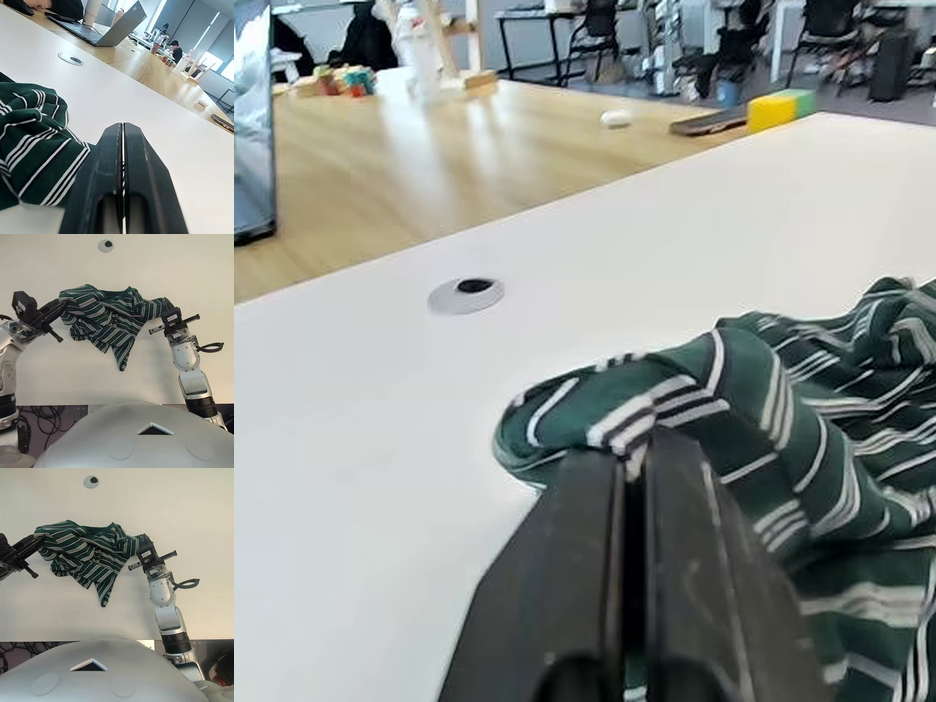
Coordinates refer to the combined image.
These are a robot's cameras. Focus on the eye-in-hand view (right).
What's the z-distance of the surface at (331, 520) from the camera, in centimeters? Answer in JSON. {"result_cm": 22.4}
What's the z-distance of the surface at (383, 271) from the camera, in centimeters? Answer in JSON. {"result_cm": 41.1}
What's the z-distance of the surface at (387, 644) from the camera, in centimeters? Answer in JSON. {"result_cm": 17.7}
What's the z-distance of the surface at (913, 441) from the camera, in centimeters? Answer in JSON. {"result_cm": 21.1}
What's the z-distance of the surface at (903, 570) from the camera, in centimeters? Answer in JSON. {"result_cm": 15.7}
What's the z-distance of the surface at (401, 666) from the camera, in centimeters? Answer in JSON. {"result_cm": 16.9}
